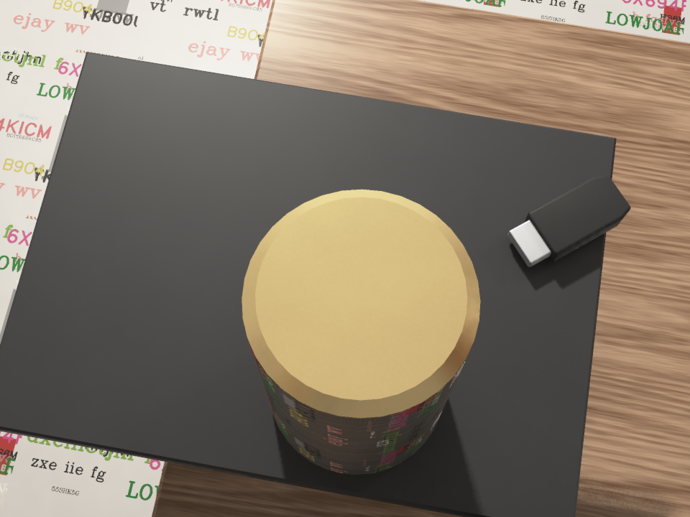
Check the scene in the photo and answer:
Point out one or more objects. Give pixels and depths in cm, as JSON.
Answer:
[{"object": "can", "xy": [359, 326], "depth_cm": 28.8}]

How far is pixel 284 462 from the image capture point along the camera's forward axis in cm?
39.7

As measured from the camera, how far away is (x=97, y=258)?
423 millimetres

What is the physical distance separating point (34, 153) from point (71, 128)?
3.064ft

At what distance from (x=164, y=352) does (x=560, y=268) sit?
15.9 cm

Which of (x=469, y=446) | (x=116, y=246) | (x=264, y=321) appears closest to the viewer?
(x=264, y=321)

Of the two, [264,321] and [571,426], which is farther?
[571,426]

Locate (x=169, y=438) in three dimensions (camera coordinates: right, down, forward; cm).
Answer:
(-6.6, 6.8, 40.0)

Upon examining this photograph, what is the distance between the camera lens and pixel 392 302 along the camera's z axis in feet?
0.952

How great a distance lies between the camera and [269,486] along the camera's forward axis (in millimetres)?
524

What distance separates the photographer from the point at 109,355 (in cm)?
41.0

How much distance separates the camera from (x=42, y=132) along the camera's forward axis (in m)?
1.340

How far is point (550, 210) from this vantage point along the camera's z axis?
0.419 metres

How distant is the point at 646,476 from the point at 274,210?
239 mm

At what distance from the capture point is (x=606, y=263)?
0.562 metres

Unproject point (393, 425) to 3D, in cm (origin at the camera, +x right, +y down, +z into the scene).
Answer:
(1.4, 4.7, 30.2)

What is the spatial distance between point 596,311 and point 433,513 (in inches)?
6.16
